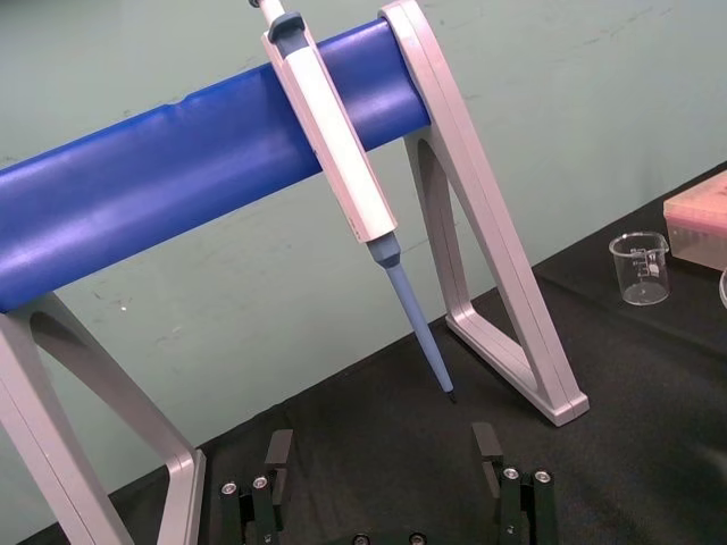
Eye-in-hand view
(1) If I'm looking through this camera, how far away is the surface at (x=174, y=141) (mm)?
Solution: 252 mm, roughly.
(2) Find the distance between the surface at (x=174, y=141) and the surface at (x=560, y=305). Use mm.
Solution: Roughly 310 mm.
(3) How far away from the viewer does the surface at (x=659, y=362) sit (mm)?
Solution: Roughly 282 mm from the viewpoint.
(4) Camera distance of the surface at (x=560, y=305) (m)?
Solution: 0.371 m, roughly.
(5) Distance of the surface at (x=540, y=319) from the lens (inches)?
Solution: It's 10.2 in away.
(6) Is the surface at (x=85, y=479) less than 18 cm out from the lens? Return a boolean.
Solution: False
